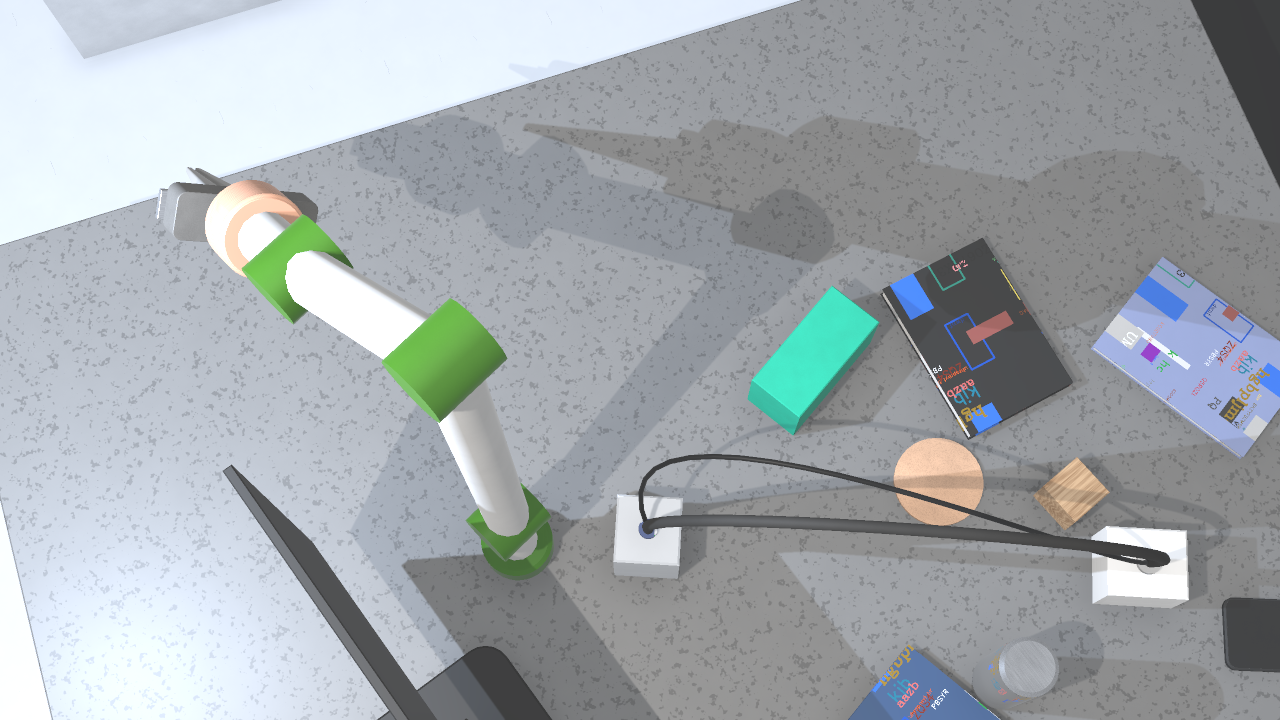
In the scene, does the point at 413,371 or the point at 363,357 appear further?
the point at 363,357

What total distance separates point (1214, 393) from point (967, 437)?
250mm

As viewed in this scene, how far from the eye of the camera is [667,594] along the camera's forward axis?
164.9 centimetres

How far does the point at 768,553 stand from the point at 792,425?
0.127 metres

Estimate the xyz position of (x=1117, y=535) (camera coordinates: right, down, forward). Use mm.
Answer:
(449, 165, 1604)

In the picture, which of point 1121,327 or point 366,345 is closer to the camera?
point 366,345

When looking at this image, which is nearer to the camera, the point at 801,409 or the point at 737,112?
the point at 801,409

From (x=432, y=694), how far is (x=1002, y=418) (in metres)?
0.615

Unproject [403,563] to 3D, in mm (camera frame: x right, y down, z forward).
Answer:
(-230, 198, 1657)

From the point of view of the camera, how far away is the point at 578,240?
1.750 meters

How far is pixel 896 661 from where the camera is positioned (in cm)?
161.4

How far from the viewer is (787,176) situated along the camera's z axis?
1.770m

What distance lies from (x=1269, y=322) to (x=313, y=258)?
1031mm

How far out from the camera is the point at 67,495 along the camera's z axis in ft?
5.500

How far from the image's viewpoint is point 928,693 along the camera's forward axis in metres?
1.606

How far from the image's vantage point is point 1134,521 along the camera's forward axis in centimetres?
166.8

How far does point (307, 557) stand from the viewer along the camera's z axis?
132.6cm
